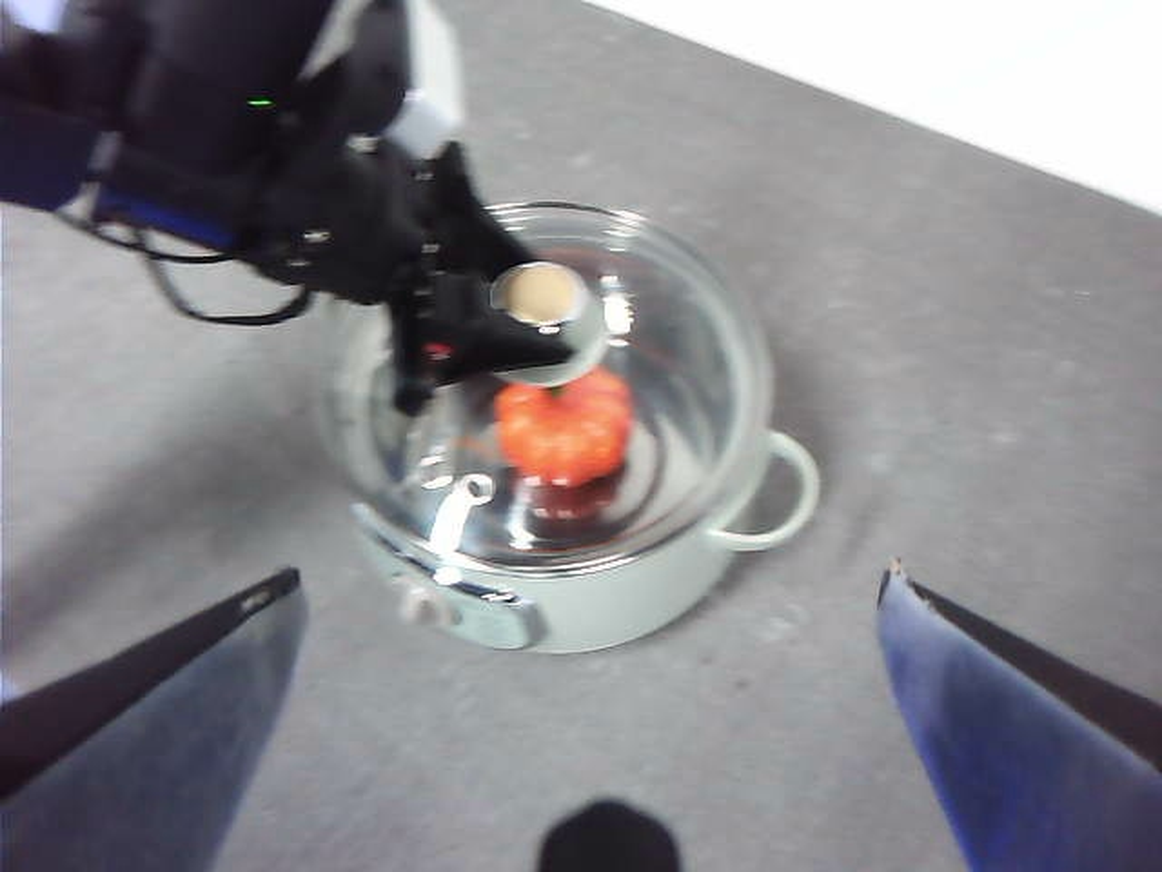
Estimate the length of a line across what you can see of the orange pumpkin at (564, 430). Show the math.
Real span ~ 7.7 cm
Edges: (500, 443), (632, 418)
Apparent span = sqrt((632 - 500)**2 + (443 - 418)**2) = 134 px
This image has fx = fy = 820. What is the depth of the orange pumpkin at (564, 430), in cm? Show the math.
Distance = focal length * real span / apparent span = 820 * 7.7 / 134 = 47.1 cm
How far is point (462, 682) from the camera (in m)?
0.490
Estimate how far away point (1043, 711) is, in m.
0.092
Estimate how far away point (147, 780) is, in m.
0.089
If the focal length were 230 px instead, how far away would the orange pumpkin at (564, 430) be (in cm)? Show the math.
Distance = focal length * real span / apparent span = 230 * 7.7 / 134 = 13.2 cm
